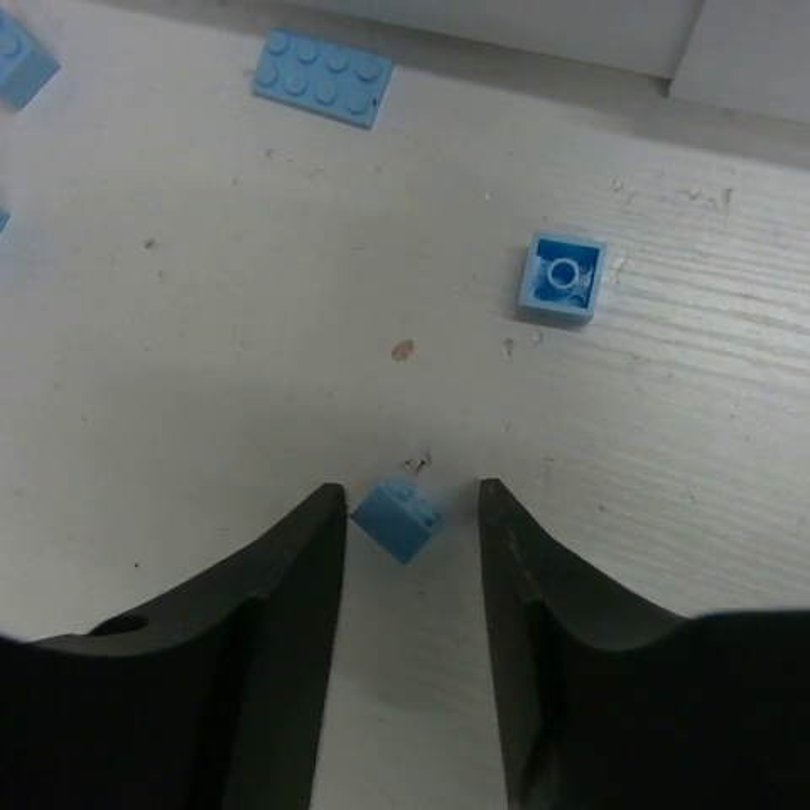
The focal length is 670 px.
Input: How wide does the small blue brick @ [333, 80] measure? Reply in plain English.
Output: The real-world width of the small blue brick @ [333, 80] is close to 0.6 in.
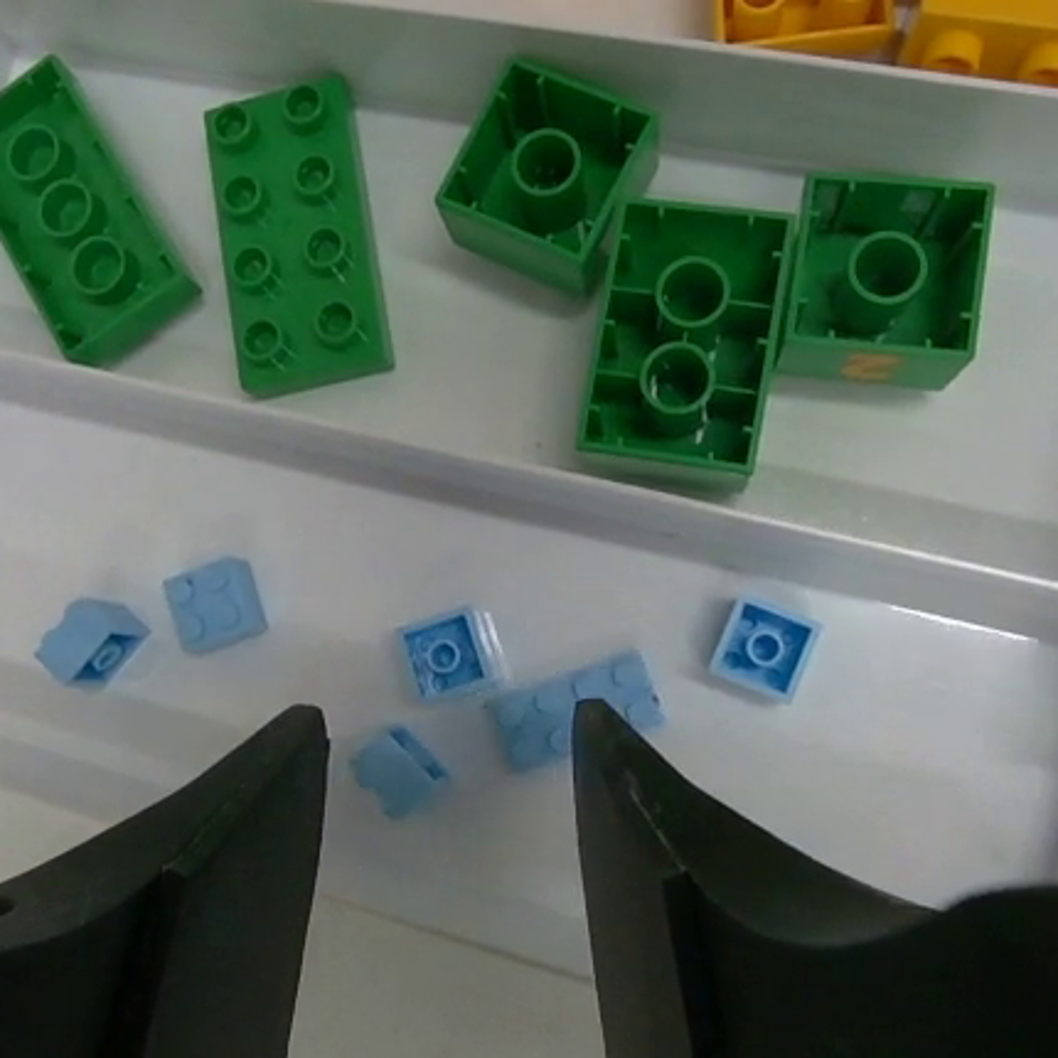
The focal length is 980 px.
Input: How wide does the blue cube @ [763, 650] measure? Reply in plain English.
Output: The real-world width of the blue cube @ [763, 650] is close to 0.6 in.
